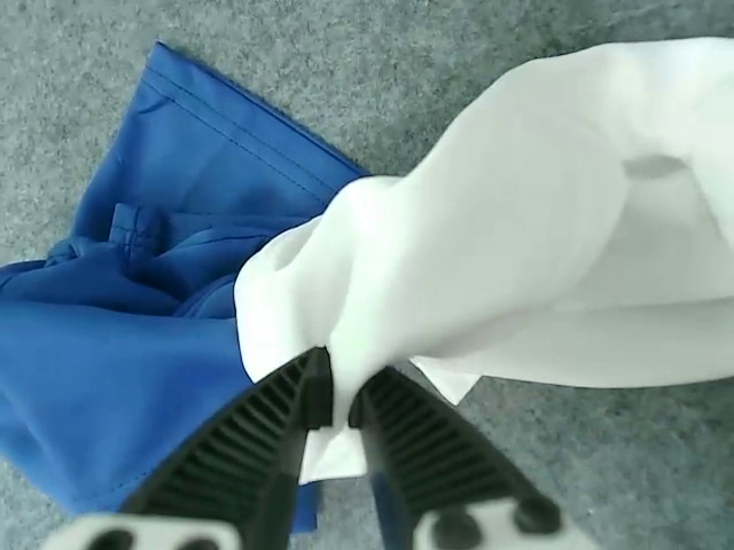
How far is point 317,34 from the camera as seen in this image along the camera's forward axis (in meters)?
0.21

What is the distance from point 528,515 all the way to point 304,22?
0.651 ft

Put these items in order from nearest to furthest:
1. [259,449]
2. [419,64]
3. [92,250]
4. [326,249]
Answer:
[259,449] → [326,249] → [92,250] → [419,64]

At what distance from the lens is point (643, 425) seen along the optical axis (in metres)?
0.18

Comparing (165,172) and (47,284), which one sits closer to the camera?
(47,284)

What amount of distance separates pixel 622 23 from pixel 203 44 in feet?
0.54

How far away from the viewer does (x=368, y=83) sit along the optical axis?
8.02 inches

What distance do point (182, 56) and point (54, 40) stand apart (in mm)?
74

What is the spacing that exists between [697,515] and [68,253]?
0.24 m

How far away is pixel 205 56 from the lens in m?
0.22

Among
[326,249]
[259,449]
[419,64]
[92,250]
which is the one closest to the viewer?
[259,449]

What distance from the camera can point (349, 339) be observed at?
0.13m

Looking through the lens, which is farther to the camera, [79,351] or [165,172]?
[165,172]

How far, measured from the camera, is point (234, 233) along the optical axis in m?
0.18

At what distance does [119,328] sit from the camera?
151mm

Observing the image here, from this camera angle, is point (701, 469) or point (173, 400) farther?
point (701, 469)

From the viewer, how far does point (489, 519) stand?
7.4 cm

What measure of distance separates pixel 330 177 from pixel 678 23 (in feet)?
0.43

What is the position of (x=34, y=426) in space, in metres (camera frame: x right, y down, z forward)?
(-0.094, 0.043, 0.148)

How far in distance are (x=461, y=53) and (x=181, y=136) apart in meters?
0.12

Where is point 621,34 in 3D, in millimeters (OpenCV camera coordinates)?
(89, -84, 181)

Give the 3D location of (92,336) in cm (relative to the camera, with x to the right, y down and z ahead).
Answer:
(-7.7, 1.7, 14.7)

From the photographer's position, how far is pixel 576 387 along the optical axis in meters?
0.19
